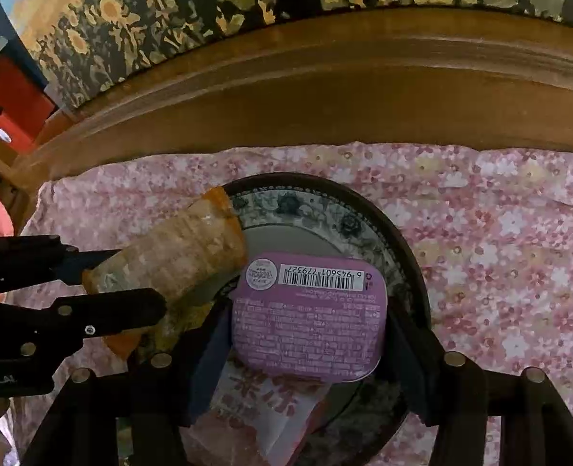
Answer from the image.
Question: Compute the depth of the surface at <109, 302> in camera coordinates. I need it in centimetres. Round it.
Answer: 11 centimetres

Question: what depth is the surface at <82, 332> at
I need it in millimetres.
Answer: 96 millimetres

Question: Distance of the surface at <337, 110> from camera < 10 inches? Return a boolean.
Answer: true

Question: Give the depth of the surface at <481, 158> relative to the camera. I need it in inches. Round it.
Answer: 5 inches

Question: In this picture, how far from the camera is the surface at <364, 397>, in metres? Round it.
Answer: 0.12 metres

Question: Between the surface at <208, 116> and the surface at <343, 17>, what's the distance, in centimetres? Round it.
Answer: 10 centimetres

